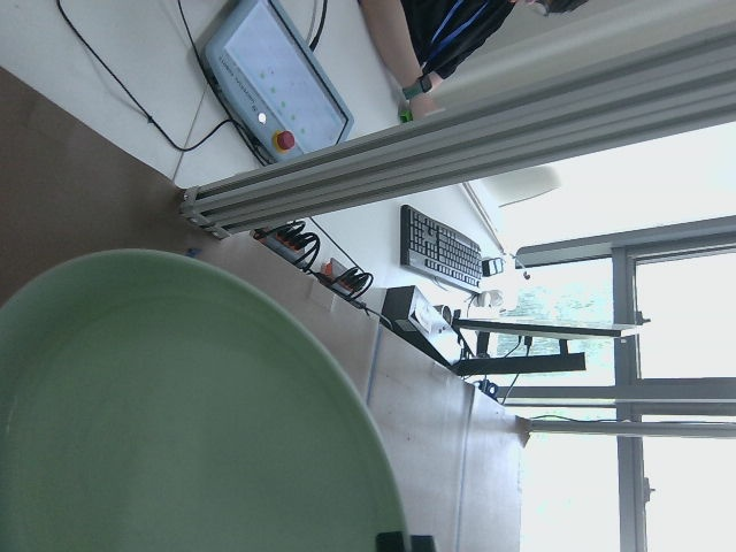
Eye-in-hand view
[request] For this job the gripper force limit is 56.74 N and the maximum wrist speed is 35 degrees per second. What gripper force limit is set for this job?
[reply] The gripper force limit is 56.74 N.
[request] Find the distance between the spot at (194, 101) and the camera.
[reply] about 81 cm
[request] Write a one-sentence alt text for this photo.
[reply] A tilted view of a workspace with a large pale green round object in front, a metal beam, a control tablet, a keyboard and a person's arm near bright windows.
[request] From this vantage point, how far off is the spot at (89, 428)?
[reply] about 19 cm
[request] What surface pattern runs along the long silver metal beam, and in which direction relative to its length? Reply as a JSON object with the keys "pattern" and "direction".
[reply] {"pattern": "grooves", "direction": "lengthwise"}
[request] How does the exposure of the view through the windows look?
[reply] The view through the windows is overexposed, with much of it washed out to white.
